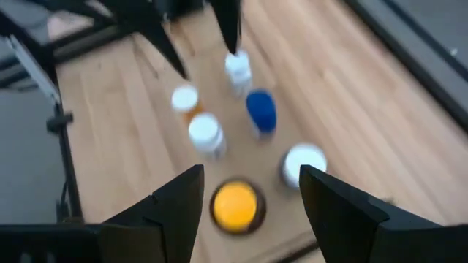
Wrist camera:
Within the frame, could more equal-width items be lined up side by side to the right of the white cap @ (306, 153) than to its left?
no
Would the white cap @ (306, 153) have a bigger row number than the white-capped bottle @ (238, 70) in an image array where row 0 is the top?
yes
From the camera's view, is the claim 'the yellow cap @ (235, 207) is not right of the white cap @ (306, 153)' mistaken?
no
